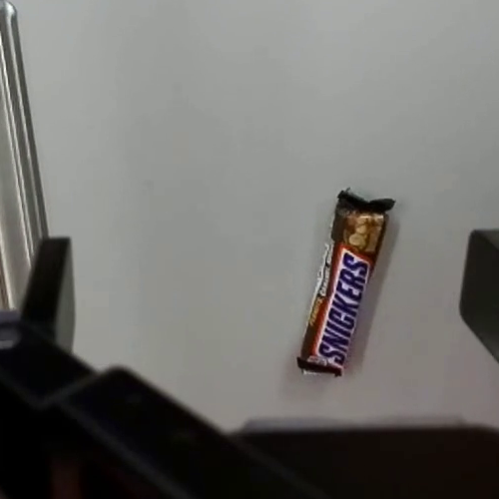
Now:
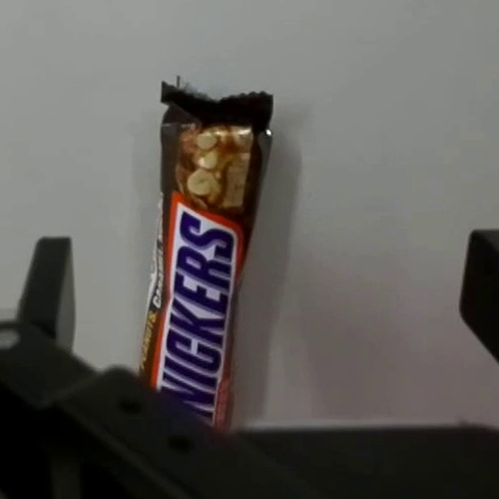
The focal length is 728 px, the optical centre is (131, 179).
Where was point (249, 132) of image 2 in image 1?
[381, 217]
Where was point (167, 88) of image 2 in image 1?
[342, 192]
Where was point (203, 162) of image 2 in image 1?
[358, 230]
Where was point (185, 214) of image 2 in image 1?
[346, 253]
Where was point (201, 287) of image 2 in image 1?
[350, 289]
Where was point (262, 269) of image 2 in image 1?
[377, 283]
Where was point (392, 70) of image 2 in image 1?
[451, 185]
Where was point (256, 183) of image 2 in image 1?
[381, 240]
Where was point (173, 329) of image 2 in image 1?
[333, 308]
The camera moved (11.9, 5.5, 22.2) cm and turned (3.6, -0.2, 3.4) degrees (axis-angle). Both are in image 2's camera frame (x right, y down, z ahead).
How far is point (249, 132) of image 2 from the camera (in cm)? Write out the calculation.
Match in image 1: (381, 217)
Lens distortion: small
With the camera's turn undone = (381, 217) rotated by (-3.6, 0.2, -3.4) degrees = (388, 248)
Disparity in x = 388 - 249 = 139 px
Pixels from centre = 388 - 131 = 257 px
Depth = (focal length * move right - pixels from centre * move ahead) / disparity = (728 * 11.9 - 257 * 22.2) / 139 = (8663.2 - 5705.4) / 139 = 2957.8 / 139 = 21.3 cm
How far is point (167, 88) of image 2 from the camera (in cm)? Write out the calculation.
Match in image 1: (342, 192)
Lens distortion: small
With the camera's turn undone = (342, 192) rotated by (-3.6, 0.2, -3.4) degrees = (347, 225)
Disparity in x = 347 - 167 = 180 px
Pixels from centre = 347 - 131 = 216 px
Depth = (focal length * move right - pixels from centre * move ahead) / disparity = (728 * 11.9 - 216 * 22.2) / 180 = (8663.2 - 4795.2) / 180 = 3868 / 180 = 21.5 cm
